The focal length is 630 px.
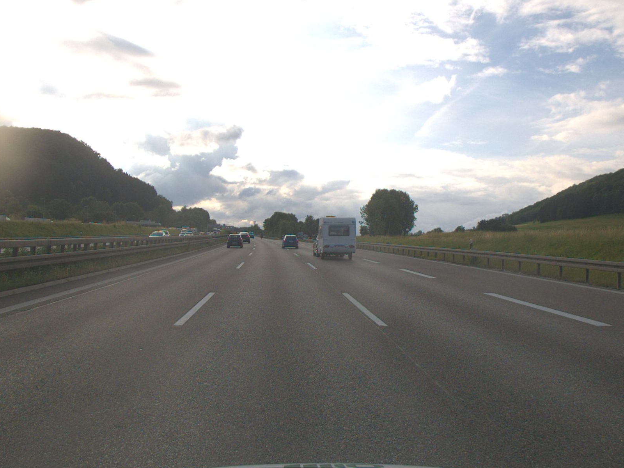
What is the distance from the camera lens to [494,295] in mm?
16276

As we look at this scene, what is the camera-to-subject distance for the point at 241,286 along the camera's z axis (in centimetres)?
1821

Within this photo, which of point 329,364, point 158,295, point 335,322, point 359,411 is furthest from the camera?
point 158,295

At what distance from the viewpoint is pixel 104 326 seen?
1023 centimetres

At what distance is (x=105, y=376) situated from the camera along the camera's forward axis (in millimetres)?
6691

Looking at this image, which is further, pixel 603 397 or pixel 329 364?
pixel 329 364

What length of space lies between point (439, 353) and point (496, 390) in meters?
1.95

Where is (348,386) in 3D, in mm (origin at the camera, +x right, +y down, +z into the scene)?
(365, 1464, 6352)

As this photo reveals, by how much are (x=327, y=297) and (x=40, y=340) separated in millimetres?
7499

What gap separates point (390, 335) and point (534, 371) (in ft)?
8.77

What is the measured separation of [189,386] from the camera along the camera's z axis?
6278mm

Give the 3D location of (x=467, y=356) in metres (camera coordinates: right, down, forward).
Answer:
(1.93, 1.45, 7.85)

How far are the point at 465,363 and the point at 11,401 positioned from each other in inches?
195

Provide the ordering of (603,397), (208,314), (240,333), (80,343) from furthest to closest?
1. (208,314)
2. (240,333)
3. (80,343)
4. (603,397)

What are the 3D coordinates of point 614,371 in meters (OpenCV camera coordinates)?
(3.42, 1.48, 7.20)

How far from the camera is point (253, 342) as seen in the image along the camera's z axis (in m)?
8.75

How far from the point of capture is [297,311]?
40.9 feet

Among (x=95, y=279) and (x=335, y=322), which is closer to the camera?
(x=335, y=322)

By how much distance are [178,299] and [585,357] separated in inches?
362

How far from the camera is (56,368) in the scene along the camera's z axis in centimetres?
706

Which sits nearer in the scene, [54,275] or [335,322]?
[335,322]

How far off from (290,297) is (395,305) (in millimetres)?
2737

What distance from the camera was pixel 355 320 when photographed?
11.1 meters
